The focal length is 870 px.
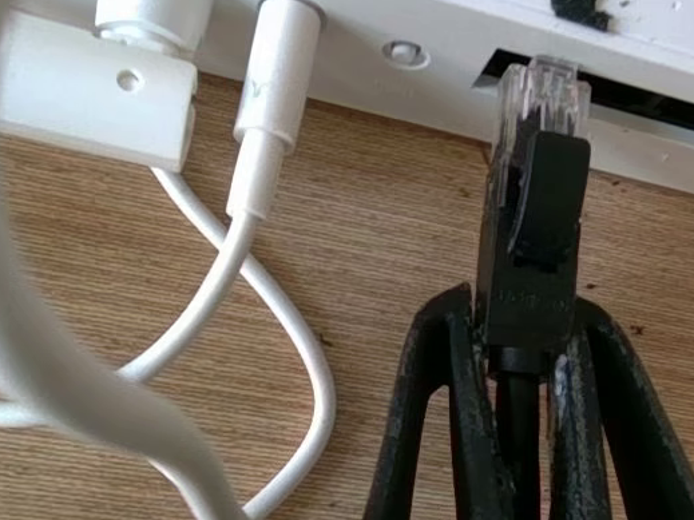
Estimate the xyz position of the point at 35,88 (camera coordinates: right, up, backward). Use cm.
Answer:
(-3.7, 2.0, -11.3)

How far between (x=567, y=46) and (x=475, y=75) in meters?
0.016

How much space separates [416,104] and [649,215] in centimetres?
4.7

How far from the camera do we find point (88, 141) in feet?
0.378

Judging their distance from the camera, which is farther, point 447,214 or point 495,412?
point 447,214

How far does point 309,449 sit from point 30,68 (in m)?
0.062

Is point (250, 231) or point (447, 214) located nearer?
point (250, 231)

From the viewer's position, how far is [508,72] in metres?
0.125

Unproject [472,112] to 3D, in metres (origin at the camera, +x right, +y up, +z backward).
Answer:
(0.021, 0.024, -0.143)

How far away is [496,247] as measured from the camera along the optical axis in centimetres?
11.0

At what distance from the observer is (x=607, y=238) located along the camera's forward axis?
0.151 m

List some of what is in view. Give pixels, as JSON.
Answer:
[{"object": "ethernet cable", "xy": [535, 202]}]

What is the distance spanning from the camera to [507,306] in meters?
0.108

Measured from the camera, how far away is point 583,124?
12.0cm

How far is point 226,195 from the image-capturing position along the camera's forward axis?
141 millimetres

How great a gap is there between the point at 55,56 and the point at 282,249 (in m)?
0.043

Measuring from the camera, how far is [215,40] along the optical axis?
5.35 inches
